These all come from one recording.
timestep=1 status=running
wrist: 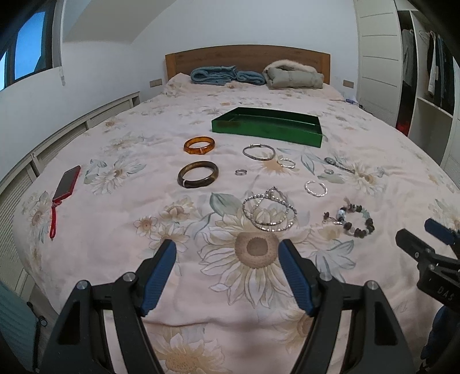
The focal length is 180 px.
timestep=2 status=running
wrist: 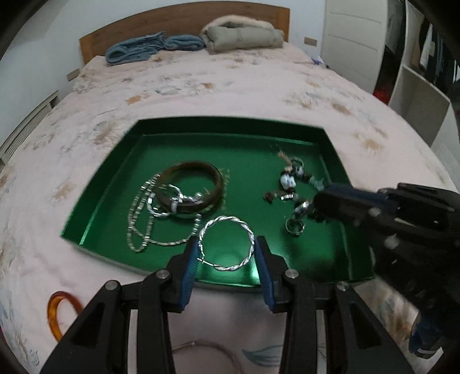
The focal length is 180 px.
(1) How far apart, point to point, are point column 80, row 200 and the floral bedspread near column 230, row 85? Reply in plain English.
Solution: Around 42.9 centimeters, point to point.
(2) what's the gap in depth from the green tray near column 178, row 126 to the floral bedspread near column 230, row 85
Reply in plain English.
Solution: Looks like 15.1 centimeters.
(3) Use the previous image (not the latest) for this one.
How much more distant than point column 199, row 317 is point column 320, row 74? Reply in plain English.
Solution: About 105.9 centimeters.
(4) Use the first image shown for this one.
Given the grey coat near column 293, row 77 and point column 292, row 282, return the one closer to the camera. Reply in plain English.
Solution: Point column 292, row 282, by the look of it.
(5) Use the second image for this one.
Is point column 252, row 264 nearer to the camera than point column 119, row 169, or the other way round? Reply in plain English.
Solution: I'd say point column 252, row 264.
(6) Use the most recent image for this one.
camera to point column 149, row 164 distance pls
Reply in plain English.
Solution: Estimated at 22.5 centimeters.
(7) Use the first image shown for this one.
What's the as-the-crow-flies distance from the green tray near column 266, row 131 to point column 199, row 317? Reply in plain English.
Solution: It's about 41.5 centimeters.
